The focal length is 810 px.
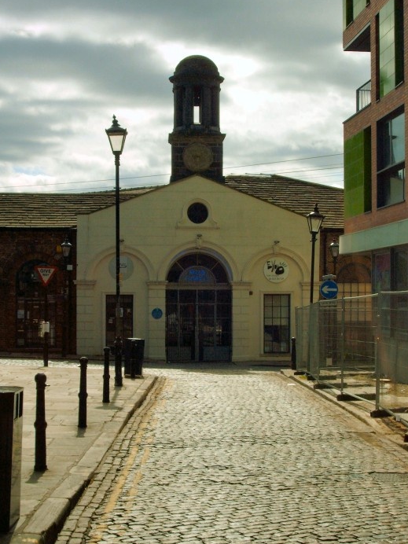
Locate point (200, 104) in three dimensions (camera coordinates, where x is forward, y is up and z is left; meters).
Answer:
(39.26, 8.09, 0.15)

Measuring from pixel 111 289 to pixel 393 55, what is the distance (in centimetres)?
1820

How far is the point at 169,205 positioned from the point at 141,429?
83.1 ft

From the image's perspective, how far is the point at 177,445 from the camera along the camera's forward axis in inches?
420

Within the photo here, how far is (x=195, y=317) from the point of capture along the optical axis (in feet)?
120

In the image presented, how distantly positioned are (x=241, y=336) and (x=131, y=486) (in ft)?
92.8

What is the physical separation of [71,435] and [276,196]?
3360 cm

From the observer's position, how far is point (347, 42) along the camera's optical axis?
27291 millimetres

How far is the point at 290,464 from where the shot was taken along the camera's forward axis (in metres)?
9.31

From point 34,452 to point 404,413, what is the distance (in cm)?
551

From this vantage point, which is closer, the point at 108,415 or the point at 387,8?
the point at 108,415

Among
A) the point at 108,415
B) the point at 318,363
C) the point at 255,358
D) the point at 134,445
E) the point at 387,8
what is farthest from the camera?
the point at 255,358

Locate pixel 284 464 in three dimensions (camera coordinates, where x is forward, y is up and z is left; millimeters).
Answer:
(9257, -2203, -915)

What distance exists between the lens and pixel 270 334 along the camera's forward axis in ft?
121

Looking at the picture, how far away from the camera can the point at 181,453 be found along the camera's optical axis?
32.7 feet

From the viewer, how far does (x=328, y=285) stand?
73.4 feet

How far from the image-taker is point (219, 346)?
36.7 m

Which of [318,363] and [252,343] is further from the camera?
[252,343]

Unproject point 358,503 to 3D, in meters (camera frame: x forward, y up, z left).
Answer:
(7.35, -2.10, -1.41)

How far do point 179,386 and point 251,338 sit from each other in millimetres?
15902

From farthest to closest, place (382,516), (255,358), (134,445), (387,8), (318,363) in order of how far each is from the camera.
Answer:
(255,358) > (387,8) > (318,363) > (134,445) > (382,516)

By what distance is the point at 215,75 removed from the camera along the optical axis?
126 ft

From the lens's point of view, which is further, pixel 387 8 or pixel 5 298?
pixel 5 298
